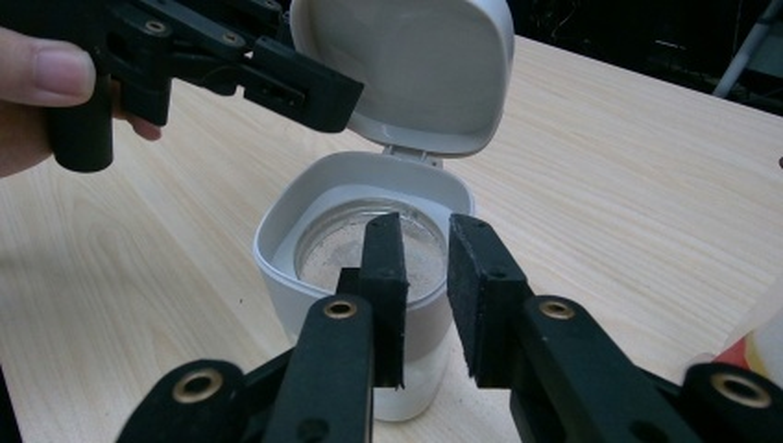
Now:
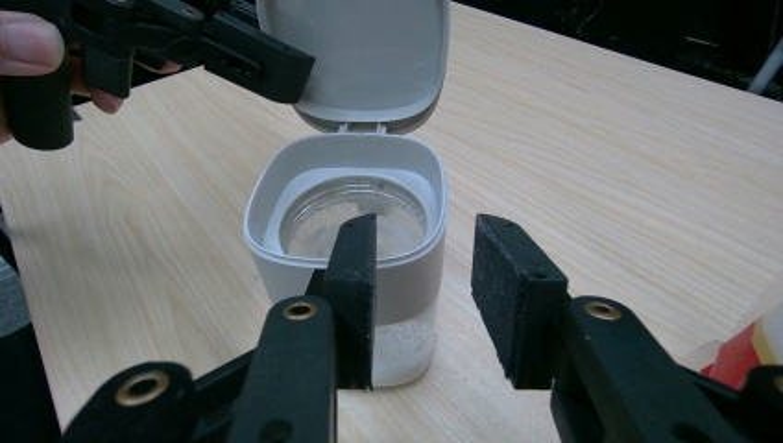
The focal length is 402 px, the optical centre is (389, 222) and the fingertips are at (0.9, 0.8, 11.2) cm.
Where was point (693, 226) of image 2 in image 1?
[675, 233]
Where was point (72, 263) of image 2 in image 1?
[42, 291]
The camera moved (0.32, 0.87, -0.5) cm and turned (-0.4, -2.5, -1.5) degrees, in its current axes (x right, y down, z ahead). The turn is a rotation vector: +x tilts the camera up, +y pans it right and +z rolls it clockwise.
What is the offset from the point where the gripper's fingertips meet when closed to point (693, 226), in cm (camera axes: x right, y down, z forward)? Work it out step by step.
Match in image 1: (675, 233)
Lens distortion: small, but there's too little parallax to triangulate reliably
Depth ≈ 27.6 cm
Right of the camera ≈ 21.1 cm
Down from the camera ≈ 0.3 cm
From the fingertips = (right, down, depth) - fingertips = (21.1, 0.3, 27.6) - (0.9, 0.8, 11.2) = (20.2, -0.5, 16.4) cm
Between the fingers? no
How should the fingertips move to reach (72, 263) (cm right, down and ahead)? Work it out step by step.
Match in image 1: (42, 291)
Lens distortion: small
Without the rotation = (42, 291) rotated by (0.4, 2.5, 1.5) degrees = (70, 277)
Parallax in y = 277 - 263 = 14 px
Pixels from centre = 277 - 222 = 55 px
Depth = (focal length · move down - pixels from centre · move ahead) / parallax = (402 · 0.87 - 55 · (-0.5)) / 14 = (349.74 - (-27.5)) / 14 = 377.24 / 14 = 26.9 cm
Right of the camera ≈ -21.4 cm
Down from the camera ≈ 2.8 cm
From the fingertips = (right, down, depth) - fingertips = (-21.4, 2.8, 26.9) - (0.9, 0.8, 11.2) = (-22.3, 2.0, 15.7) cm
Between the fingers? no
